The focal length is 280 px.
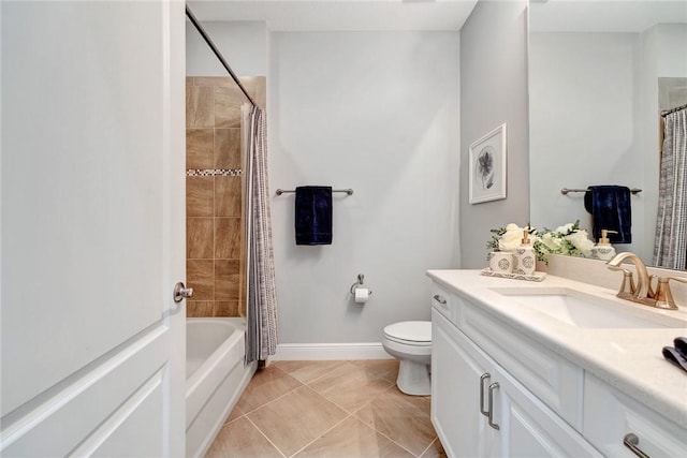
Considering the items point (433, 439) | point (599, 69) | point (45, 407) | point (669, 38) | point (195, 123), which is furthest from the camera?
point (195, 123)

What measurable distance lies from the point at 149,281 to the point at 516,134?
5.94 ft

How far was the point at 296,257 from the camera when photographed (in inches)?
91.1

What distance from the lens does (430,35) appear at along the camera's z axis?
7.48 ft

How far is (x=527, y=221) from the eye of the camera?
1.48m

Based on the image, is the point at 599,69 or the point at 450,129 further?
the point at 450,129

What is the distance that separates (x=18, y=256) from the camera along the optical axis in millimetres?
413

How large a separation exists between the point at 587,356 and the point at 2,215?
94 centimetres

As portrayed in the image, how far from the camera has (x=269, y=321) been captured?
195cm

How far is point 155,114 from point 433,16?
220 cm

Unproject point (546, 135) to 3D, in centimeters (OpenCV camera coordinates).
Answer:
(96, -44, 134)

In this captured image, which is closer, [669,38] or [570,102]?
[669,38]

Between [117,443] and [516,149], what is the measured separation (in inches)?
77.2

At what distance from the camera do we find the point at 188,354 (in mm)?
1777

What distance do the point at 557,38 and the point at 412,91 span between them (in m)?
1.12

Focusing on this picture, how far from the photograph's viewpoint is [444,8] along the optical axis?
2.04 meters

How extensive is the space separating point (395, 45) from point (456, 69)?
0.53m

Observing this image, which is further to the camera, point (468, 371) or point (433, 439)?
point (433, 439)

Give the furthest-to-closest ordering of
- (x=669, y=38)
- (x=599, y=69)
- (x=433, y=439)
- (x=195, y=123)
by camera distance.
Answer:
(x=195, y=123)
(x=433, y=439)
(x=599, y=69)
(x=669, y=38)

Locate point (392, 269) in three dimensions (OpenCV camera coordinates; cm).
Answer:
(40, 33, 233)

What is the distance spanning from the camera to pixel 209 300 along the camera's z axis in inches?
83.1

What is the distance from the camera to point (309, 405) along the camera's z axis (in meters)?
1.73

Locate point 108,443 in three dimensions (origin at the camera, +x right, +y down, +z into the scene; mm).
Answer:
(-484, 443, 587)
